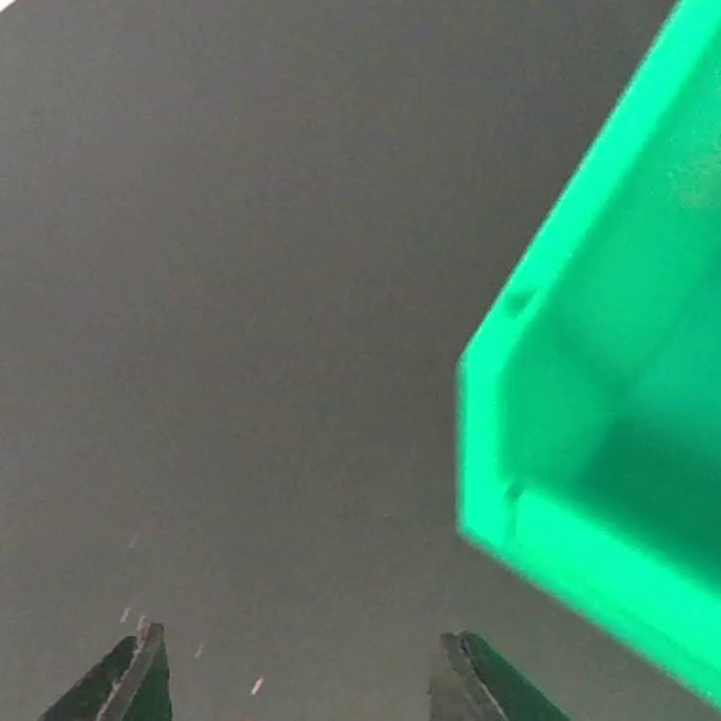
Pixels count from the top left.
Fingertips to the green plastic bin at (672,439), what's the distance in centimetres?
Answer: 15.8 cm
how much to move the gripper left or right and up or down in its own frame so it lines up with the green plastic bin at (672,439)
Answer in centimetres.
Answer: 10.6 cm to the right; 2.5 cm down
